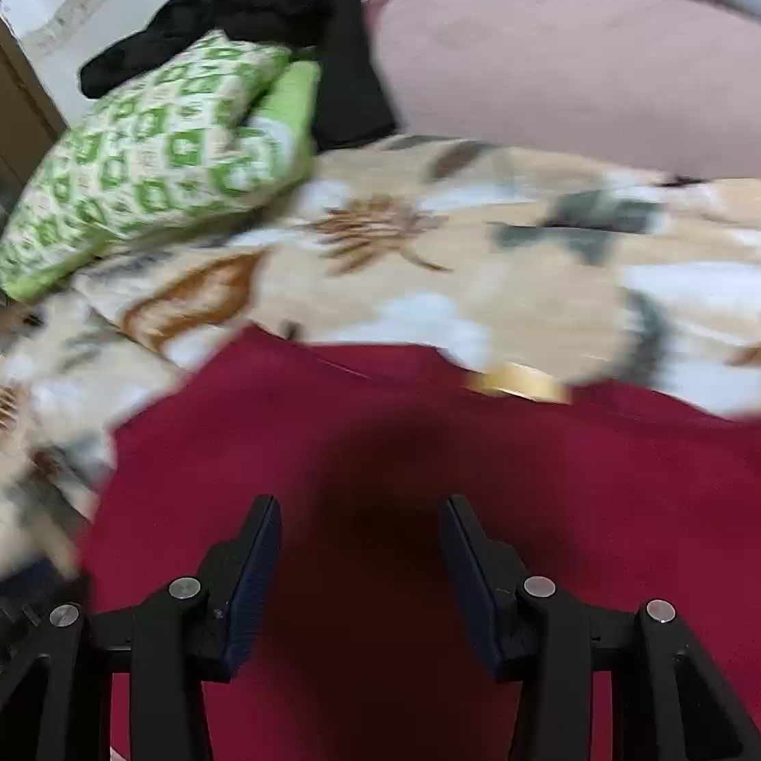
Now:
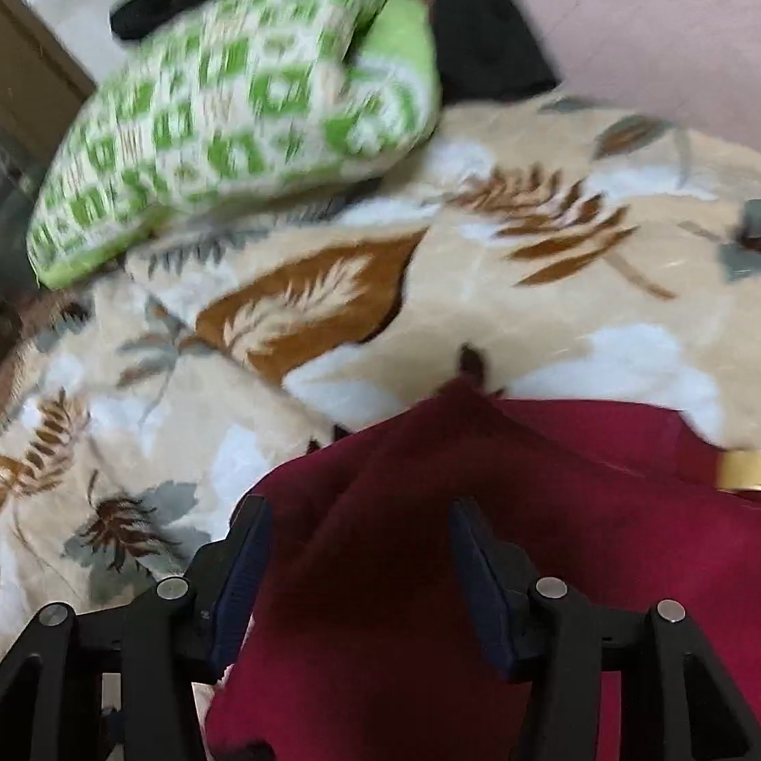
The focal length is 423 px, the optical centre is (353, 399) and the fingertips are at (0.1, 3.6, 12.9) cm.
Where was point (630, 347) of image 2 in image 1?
[411, 309]
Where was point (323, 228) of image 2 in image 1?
[214, 250]
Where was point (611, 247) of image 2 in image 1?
[404, 241]
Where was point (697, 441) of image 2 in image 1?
[452, 366]
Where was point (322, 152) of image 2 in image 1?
[210, 192]
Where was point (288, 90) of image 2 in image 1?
[192, 145]
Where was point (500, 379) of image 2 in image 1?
[306, 339]
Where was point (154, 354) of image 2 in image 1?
[88, 347]
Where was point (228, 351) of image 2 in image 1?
[137, 338]
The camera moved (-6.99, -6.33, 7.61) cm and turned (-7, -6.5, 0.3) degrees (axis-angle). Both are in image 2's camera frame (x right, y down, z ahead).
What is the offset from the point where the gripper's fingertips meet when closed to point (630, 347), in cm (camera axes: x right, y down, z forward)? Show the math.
Match in image 1: (411, 309)
Lens distortion: too large to triangulate
Estimated depth ≈ 17.2 cm
Right of the camera ≈ 13.5 cm
Down from the camera ≈ -2.5 cm
Offset = (right, down, depth) − fingertips = (13.5, -2.5, 17.2) − (0.1, 3.6, 12.9) = (13.4, -6.1, 4.3) cm
Between the fingers? no
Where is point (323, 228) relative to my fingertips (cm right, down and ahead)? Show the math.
Match in image 1: (214, 250)
Lens distortion: too large to triangulate
Estimated depth ≈ 28.0 cm
Right of the camera ≈ -2.1 cm
Down from the camera ≈ -12.1 cm
Offset = (right, down, depth) − fingertips = (-2.1, -12.1, 28.0) − (0.1, 3.6, 12.9) = (-2.2, -15.7, 15.1) cm
Between the fingers? no
